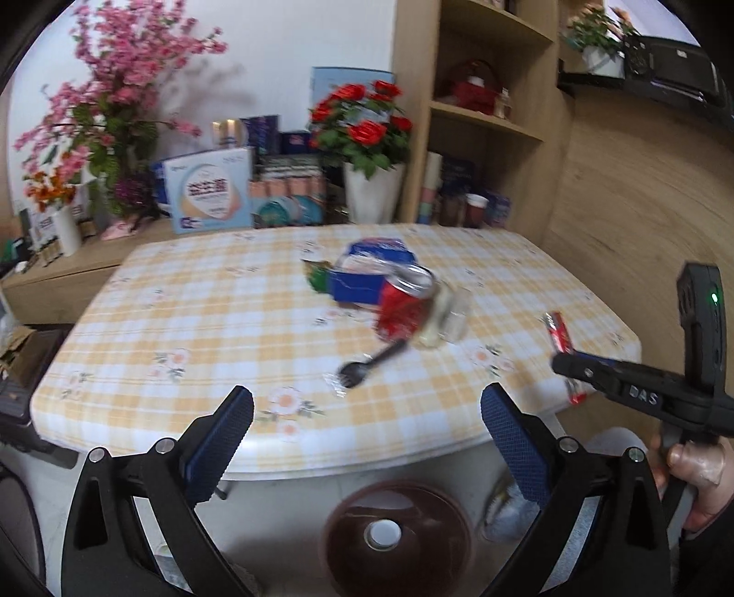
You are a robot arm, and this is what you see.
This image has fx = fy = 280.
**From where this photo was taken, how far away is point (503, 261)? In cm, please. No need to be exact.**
About 64 cm from the camera.

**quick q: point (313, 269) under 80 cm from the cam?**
Yes.

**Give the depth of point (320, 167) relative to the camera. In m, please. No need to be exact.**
Somewhere near 0.77 m.

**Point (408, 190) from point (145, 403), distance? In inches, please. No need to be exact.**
About 30 in.

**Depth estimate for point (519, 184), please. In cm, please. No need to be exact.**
81 cm or so.

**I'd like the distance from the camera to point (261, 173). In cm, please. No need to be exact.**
Point (261, 173) sits about 75 cm away.

